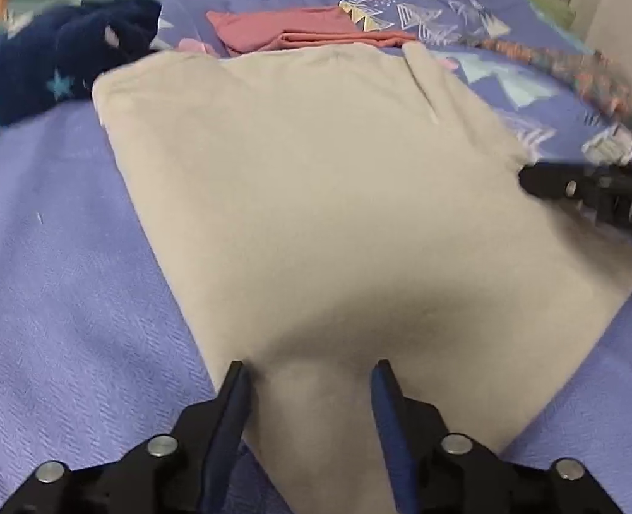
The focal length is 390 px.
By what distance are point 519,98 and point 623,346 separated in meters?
0.239

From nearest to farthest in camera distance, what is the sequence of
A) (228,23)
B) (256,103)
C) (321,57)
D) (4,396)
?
(4,396), (256,103), (321,57), (228,23)

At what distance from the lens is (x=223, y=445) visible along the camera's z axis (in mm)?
80

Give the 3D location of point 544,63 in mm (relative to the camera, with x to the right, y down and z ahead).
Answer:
(248, -213, 331)

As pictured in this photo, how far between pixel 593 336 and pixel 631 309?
0.053 metres

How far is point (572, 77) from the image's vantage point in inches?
11.88

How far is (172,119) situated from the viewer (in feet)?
0.621

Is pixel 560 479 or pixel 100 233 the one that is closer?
pixel 560 479

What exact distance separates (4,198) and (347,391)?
201 mm

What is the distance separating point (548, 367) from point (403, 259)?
0.244 feet

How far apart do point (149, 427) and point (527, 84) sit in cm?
39.4

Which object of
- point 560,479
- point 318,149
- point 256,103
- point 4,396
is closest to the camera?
point 560,479

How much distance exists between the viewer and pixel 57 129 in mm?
220

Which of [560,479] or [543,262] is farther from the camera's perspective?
[543,262]

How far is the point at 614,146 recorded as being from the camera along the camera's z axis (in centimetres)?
26.6

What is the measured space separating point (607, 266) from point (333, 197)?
0.501ft

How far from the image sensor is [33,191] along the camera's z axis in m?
0.167

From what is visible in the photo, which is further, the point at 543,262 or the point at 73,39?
the point at 73,39

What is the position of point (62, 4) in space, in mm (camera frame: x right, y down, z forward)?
(-238, -244, 250)

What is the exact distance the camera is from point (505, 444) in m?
0.110

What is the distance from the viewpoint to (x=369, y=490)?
3.87 inches

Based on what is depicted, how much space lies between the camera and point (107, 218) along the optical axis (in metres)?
0.162

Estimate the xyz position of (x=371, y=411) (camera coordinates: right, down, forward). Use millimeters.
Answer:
(17, 48, 114)
